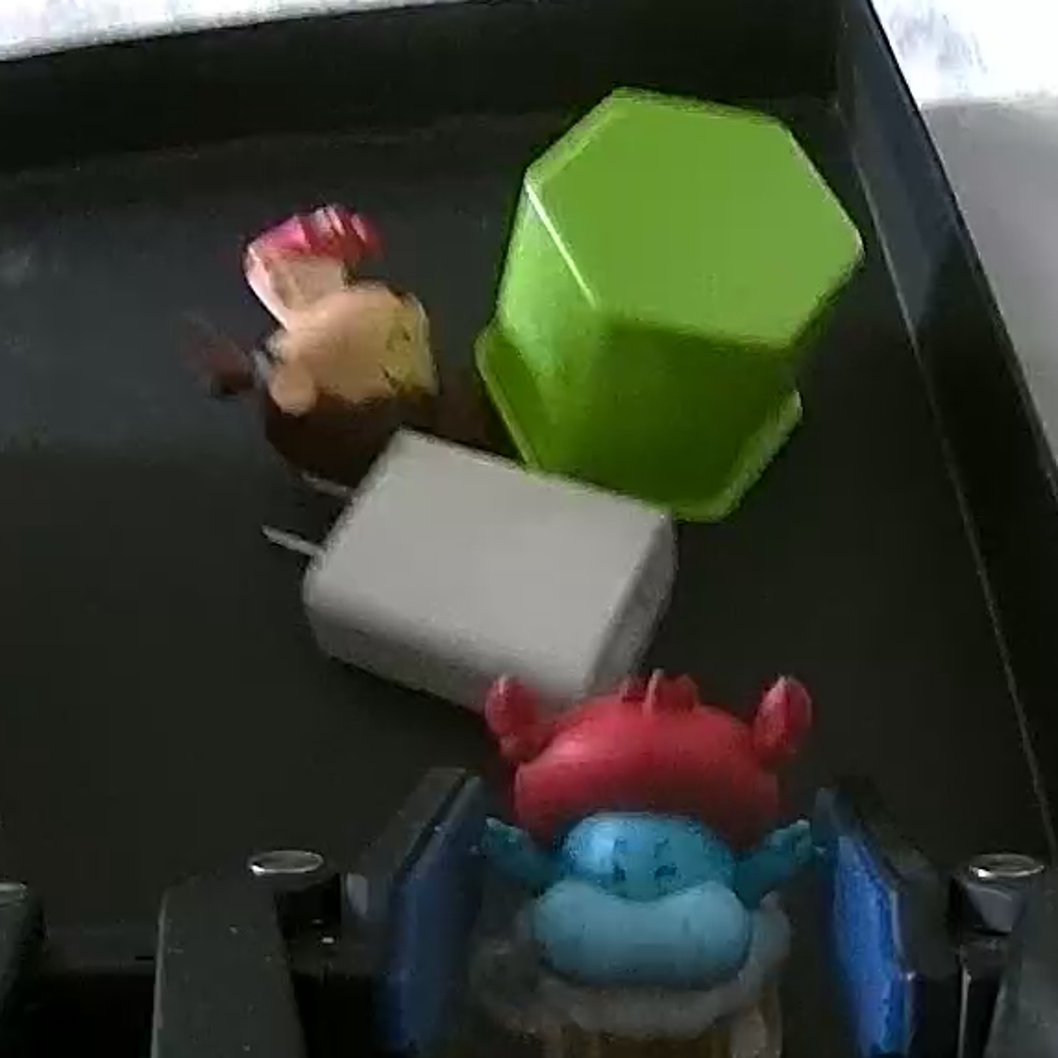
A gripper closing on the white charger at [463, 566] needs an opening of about 4.7 centimeters.
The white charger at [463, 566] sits 18.7 centimeters from the camera.
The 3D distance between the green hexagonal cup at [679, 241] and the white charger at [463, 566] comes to 5.3 centimeters.
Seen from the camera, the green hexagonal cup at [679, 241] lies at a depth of 18.6 centimeters.
